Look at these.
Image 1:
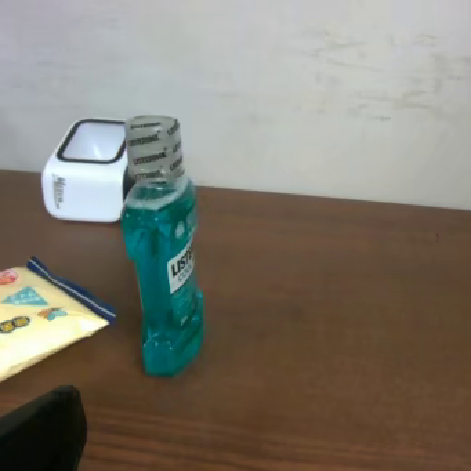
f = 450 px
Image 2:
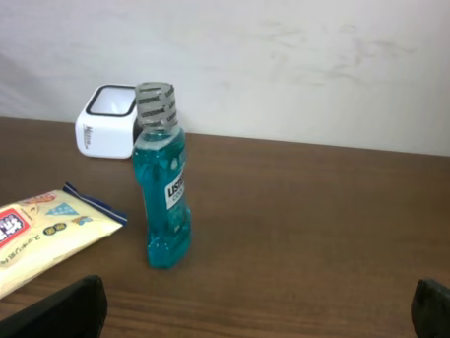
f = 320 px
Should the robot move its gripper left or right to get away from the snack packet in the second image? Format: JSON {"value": "right"}
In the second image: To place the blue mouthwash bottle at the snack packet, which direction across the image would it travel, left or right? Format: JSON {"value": "left"}
